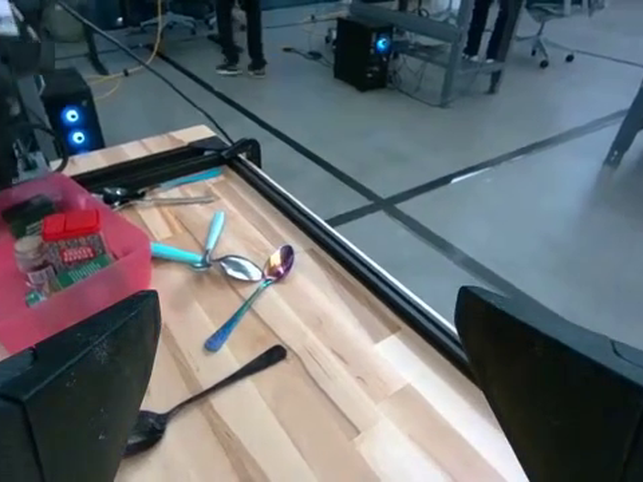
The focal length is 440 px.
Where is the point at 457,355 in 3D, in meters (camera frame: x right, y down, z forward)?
(0.136, 0.116, 0.458)

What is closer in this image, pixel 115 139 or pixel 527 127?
pixel 115 139

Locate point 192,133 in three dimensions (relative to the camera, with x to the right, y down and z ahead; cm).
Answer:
(-26.2, -21.8, 85.8)

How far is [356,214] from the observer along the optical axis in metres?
2.198

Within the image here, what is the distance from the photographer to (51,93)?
6.600 ft

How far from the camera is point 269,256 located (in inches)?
22.87

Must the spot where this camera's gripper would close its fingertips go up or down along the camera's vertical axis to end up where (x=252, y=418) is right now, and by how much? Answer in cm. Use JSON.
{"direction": "down", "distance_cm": 14.6}

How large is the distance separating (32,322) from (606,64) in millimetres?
5166

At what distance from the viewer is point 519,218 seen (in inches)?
88.95

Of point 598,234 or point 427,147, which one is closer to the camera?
point 598,234

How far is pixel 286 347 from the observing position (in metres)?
0.464

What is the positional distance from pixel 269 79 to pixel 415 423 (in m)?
3.735

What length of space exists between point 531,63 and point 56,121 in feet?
13.590

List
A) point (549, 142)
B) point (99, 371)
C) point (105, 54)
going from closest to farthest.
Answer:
point (99, 371)
point (549, 142)
point (105, 54)

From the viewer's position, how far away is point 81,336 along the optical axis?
0.075 meters

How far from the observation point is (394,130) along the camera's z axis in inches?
118.63

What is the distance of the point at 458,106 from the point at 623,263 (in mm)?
1800

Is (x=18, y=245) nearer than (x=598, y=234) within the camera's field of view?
Yes

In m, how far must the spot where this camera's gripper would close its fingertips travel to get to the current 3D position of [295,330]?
0.385

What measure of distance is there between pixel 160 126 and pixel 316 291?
2.720 metres

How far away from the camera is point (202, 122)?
294.0cm

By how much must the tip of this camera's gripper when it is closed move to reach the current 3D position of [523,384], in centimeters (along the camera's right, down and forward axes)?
(4.2, 1.2, -1.6)

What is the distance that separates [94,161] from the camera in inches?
29.11

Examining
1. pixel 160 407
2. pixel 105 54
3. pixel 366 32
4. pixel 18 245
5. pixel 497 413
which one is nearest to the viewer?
pixel 497 413

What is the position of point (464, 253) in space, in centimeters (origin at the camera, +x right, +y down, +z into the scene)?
(62.9, 5.6, 201.4)

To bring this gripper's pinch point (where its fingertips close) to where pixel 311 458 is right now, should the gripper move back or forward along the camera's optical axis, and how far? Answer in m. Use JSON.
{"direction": "forward", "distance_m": 0.264}

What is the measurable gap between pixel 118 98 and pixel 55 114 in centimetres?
131.7
